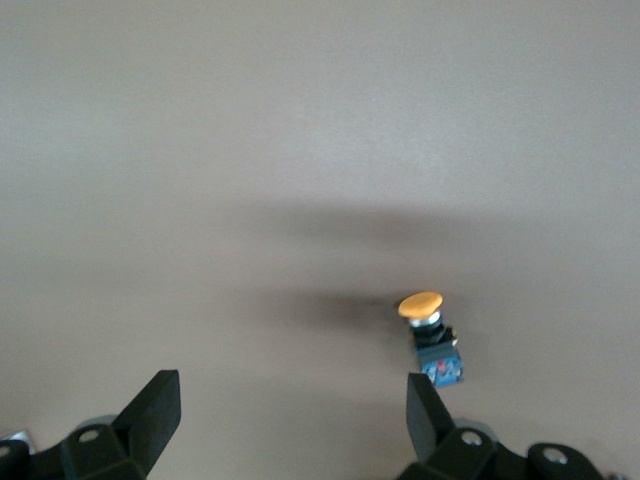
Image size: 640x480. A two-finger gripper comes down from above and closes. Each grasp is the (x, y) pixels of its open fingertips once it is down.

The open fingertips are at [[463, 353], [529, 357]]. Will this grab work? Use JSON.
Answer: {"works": false, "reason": "finger_hits_object"}

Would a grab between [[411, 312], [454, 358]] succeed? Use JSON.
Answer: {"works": false, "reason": "too_narrow"}

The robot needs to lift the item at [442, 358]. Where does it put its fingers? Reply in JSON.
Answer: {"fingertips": [[401, 344], [464, 326]]}

